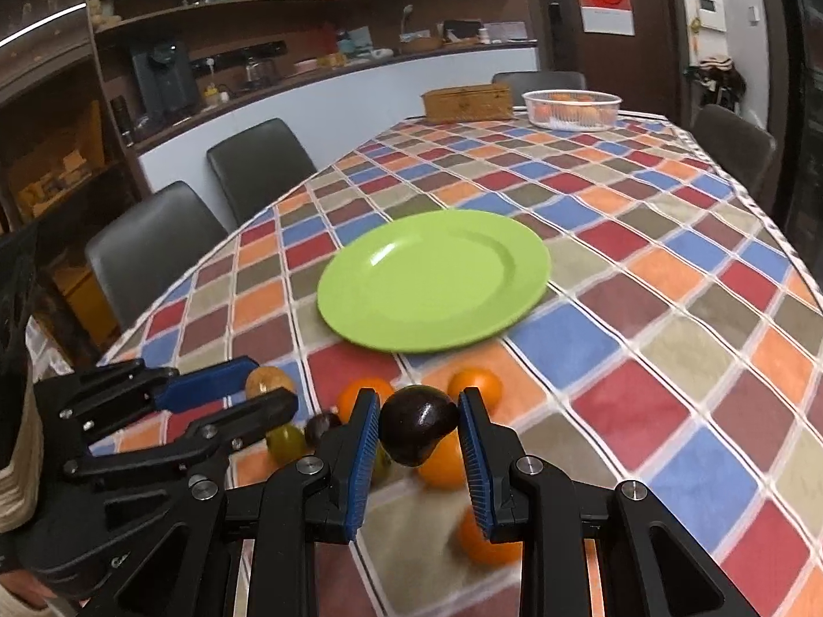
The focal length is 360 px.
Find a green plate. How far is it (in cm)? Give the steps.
Position in the image: (434, 281)
Opposite edges: (318, 305), (549, 257)
Apparent span = sqrt((549 - 318)^2 + (305 - 257)^2) = 236 px
Physical span ≈ 21.4 cm
Distance = focal length * physical span / apparent span = 360 * 21.4 / 236 = 32.6 cm
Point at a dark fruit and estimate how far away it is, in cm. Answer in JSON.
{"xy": [417, 413], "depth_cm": 11.3}
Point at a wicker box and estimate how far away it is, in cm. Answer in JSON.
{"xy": [481, 100], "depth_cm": 86.9}
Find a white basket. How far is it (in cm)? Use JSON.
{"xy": [552, 108], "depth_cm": 75.0}
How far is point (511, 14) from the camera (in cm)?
154.1
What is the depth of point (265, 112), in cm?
112.9
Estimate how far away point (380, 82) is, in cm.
177.3
